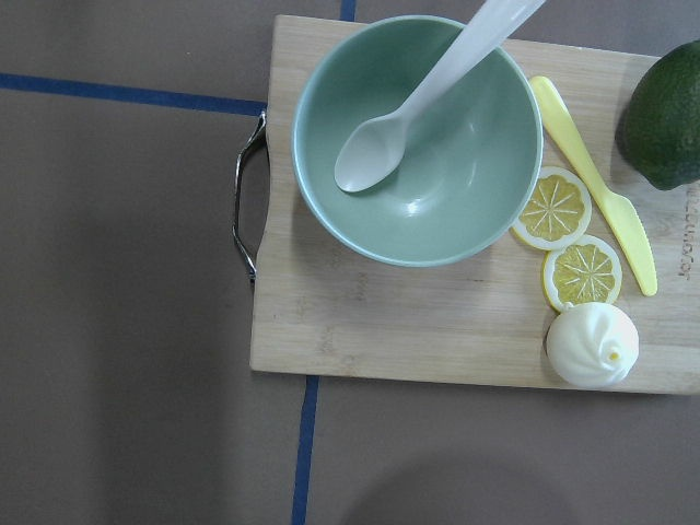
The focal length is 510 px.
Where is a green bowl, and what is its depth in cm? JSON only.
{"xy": [461, 186], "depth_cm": 32.1}
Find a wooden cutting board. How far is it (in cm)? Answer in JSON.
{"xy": [336, 312], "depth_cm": 34.7}
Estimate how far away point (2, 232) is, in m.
0.34
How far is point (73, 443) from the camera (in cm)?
34.5
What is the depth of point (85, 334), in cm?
34.3
